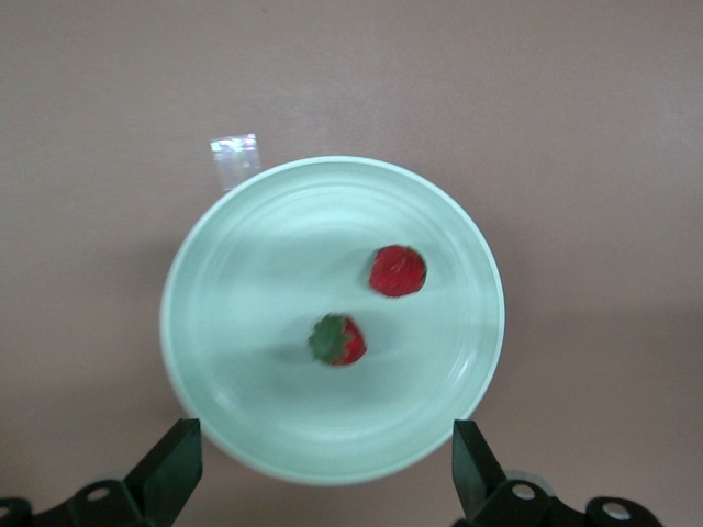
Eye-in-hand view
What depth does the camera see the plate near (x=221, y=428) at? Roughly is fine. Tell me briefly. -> Seen from the camera, the plate near (x=221, y=428) lies at a depth of 25cm.
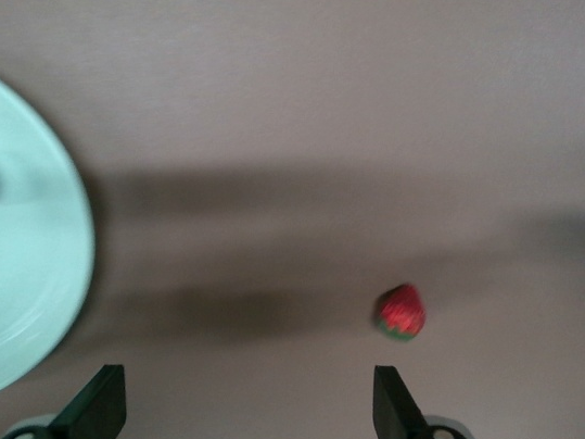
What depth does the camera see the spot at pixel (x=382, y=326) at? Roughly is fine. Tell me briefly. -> Seen from the camera, the spot at pixel (x=382, y=326) lies at a depth of 31cm.
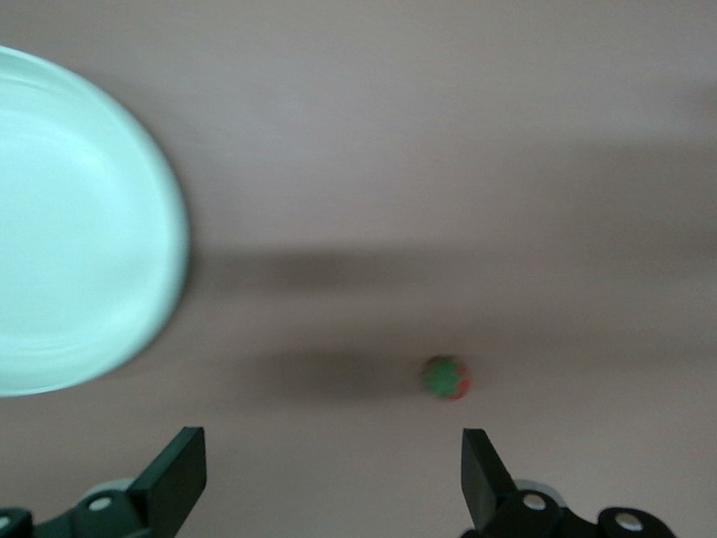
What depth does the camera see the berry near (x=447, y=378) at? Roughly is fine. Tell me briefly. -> Seen from the camera, the berry near (x=447, y=378) lies at a depth of 31cm.
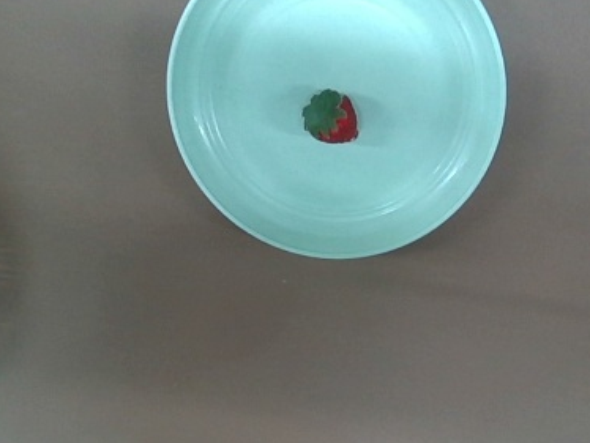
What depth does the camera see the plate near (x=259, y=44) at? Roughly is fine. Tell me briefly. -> Seen from the camera, the plate near (x=259, y=44) lies at a depth of 37cm.
